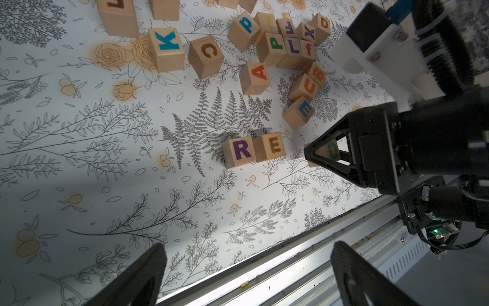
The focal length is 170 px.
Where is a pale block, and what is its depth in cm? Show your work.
Position in the image: (167, 47)
Edges: (151, 51), (182, 46)
Size in the image = sqrt((182 - 151)**2 + (51 - 46)**2) = 31 px
True size ~ 3.2 cm
Depth = focal length * true size / size in the image = 170 * 3.2 / 31 = 17.5 cm
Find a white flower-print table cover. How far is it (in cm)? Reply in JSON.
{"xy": [116, 180], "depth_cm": 16.9}
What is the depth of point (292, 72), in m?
0.290
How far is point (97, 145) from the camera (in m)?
0.168
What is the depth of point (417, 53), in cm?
13.8
